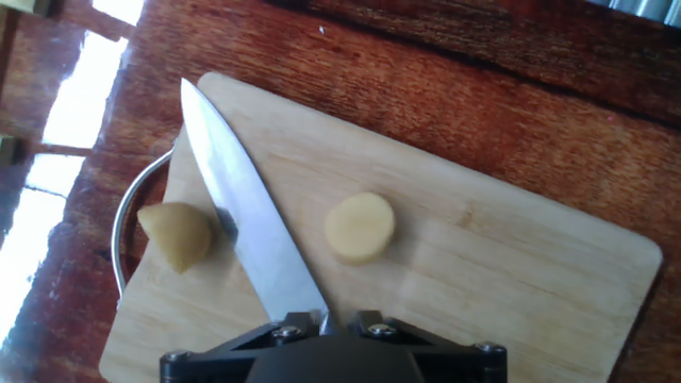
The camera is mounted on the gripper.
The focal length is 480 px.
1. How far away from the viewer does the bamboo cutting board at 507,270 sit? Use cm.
32.7 cm
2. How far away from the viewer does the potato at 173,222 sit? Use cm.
30.4 cm
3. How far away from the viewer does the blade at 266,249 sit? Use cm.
33.1 cm
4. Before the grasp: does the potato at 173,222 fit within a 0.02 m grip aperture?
no
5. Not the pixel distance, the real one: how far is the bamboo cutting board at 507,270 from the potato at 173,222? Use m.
0.221 m
